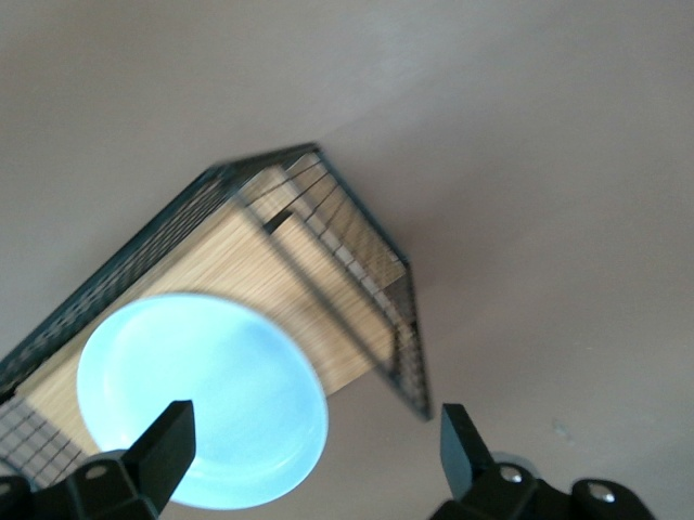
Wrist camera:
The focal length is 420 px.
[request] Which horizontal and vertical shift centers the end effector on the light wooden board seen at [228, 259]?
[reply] left 70 millimeters, up 47 millimeters
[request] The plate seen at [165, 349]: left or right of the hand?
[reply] left
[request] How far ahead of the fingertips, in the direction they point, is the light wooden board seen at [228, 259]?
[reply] 126 millimeters
